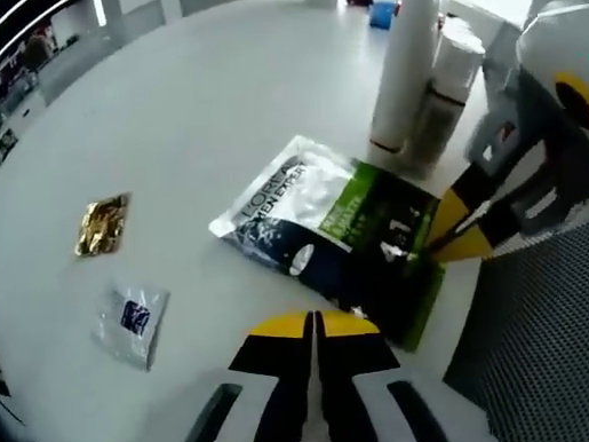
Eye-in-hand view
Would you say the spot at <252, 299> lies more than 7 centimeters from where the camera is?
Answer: Yes.
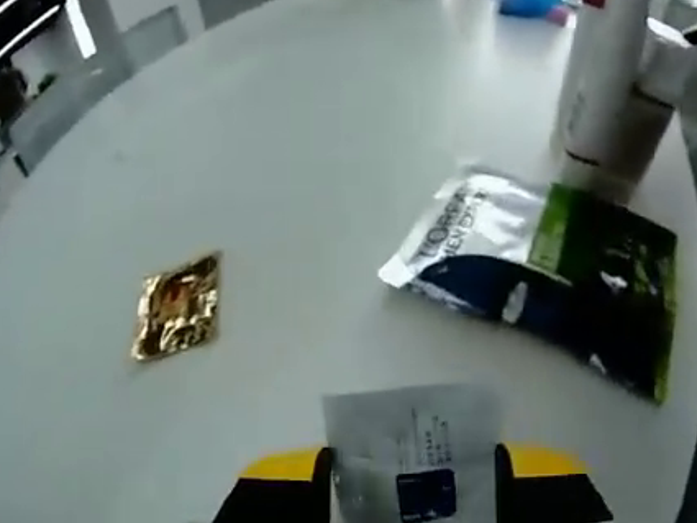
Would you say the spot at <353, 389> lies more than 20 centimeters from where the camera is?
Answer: No.
